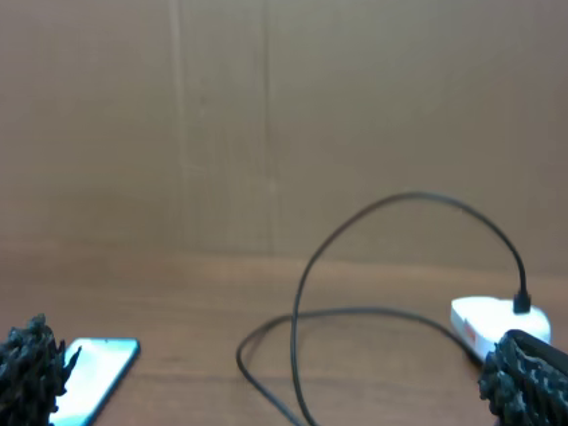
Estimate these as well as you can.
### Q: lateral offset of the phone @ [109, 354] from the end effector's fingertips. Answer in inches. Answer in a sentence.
To line the gripper up with the phone @ [109, 354], it needs to move 7.2 in to the left.

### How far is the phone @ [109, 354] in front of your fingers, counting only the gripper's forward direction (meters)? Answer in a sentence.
The fingertips would draw even with the phone @ [109, 354] after a forward move of 0.261 m.

